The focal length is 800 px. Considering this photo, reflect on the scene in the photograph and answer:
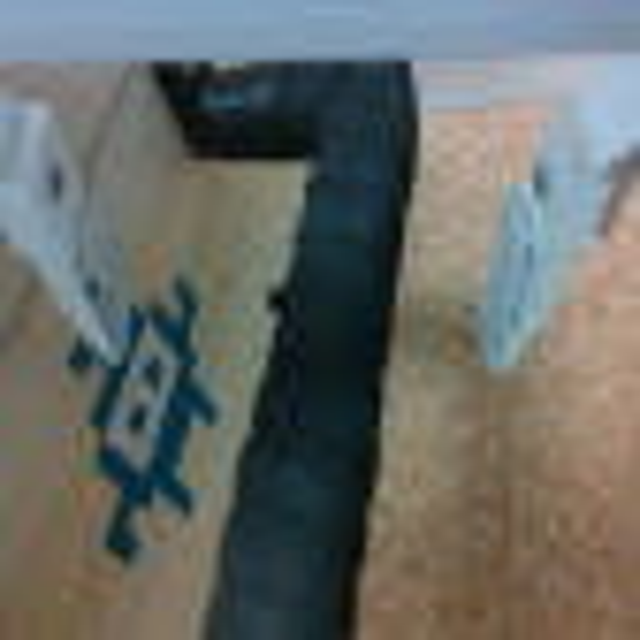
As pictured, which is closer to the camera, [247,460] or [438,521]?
[247,460]

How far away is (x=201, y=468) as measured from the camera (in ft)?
0.875

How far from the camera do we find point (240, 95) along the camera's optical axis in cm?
25.2

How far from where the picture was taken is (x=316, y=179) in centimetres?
22.1

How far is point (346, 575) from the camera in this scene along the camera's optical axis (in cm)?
16.3

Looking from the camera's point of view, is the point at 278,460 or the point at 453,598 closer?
the point at 278,460

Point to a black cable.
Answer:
(323, 361)

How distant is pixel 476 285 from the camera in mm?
372

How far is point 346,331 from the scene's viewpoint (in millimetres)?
188

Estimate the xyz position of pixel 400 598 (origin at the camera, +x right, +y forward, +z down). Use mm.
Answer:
(27, 302, 104)

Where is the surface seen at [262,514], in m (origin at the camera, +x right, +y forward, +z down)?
(-0.013, 0.164, 0.040)

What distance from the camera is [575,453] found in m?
0.317

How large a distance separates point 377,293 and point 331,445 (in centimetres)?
4.4

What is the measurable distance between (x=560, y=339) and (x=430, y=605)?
12.6cm

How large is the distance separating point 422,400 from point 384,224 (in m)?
0.152

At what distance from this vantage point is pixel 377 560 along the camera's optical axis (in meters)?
0.312

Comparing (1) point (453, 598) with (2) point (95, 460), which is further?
(1) point (453, 598)

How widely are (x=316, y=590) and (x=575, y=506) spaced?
177 millimetres
